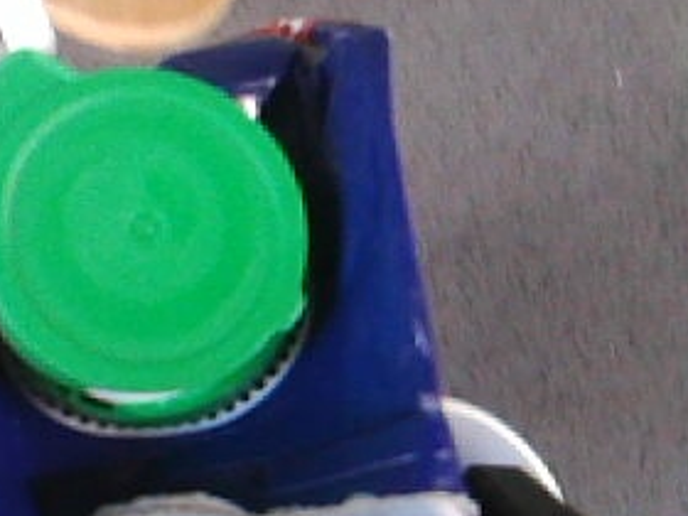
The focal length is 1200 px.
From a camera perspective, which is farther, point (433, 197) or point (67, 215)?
point (433, 197)

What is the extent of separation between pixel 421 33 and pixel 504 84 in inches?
2.02

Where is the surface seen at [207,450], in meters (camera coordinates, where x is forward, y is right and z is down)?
(0.104, -0.012, 0.017)

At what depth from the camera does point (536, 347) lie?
56.3cm

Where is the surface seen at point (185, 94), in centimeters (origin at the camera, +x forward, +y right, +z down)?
(10.2, -1.3, -1.4)

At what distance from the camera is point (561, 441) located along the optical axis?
1.779 ft

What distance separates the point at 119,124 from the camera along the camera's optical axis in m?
0.10

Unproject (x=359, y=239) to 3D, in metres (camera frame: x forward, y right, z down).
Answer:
(0.107, 0.001, -0.002)

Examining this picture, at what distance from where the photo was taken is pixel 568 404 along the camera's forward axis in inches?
21.82

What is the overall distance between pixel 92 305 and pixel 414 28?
550mm

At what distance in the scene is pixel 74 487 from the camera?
0.340 feet

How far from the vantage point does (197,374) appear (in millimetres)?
99

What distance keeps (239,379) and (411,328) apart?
15 mm

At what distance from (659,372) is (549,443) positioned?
0.261 ft

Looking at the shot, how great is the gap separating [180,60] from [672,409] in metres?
0.50

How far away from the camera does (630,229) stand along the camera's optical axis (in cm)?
62.6

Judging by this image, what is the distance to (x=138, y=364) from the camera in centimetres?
9.8

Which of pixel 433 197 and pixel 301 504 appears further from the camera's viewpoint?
pixel 433 197

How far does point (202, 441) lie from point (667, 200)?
0.57m

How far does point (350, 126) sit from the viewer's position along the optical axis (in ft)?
0.36
